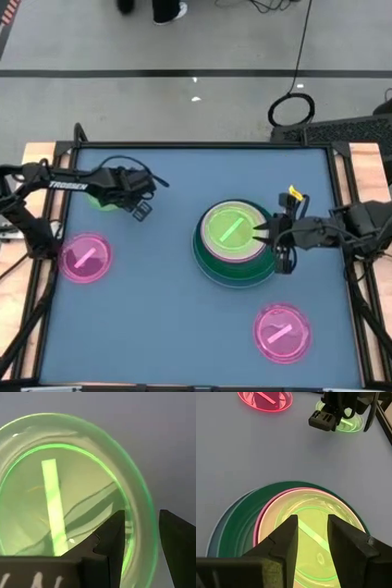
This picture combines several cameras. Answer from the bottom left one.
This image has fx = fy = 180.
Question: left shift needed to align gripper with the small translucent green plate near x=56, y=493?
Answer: yep

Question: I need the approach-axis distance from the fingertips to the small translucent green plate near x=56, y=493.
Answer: 0.022 meters

